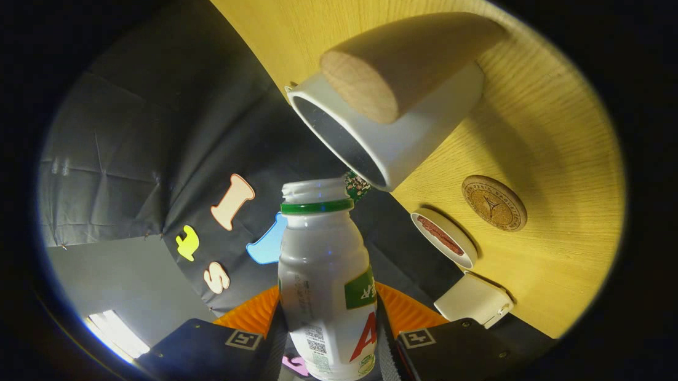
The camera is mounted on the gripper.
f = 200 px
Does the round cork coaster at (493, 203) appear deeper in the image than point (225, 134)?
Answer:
no
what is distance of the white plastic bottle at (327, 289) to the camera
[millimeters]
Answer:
85 millimeters, roughly.
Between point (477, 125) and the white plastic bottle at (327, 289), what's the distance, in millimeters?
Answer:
They're about 144 millimeters apart.
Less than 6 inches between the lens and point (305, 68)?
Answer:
no
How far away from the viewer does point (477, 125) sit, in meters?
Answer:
Close to 0.104 meters.
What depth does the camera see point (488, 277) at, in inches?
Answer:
Close to 12.2 inches.
